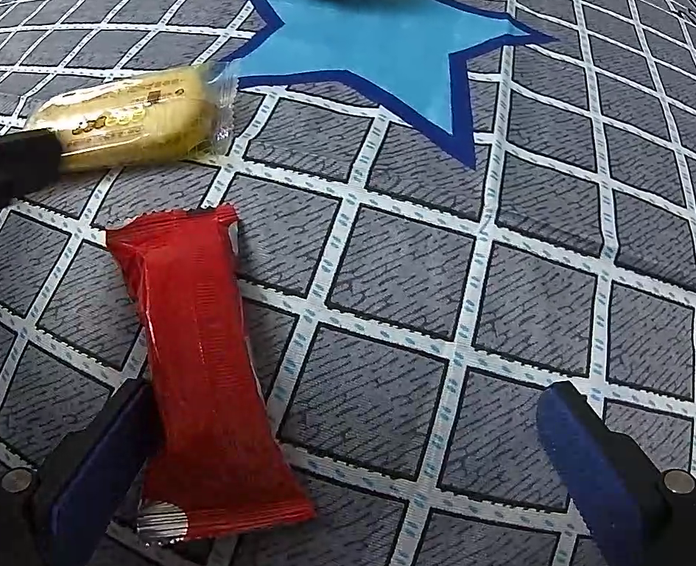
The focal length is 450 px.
Operator: How far is the yellow wrapped cake located at x=130, y=117 away from the red snack bar located at x=204, y=377? Measure in centimetres.
Robot: 10 cm
Operator: depth of point x=192, y=236
Measure in centimetres.
Robot: 12 cm
Operator: Find the distance between the red snack bar located at x=204, y=377 and the camera. Measure in centimetres.
Robot: 10 cm
Operator: Which one is closer to the lens, point x=558, y=67 or point x=586, y=300, in this image?
Robot: Point x=586, y=300
Operator: depth of the yellow wrapped cake located at x=130, y=117
Measure in centimetres.
Robot: 14 cm
Operator: what depth is point x=485, y=439 at
Measure in centimetres.
Robot: 11 cm
Operator: is point x=680, y=88 nearer to camera compared to point x=135, y=454
(Y/N)
Robot: N
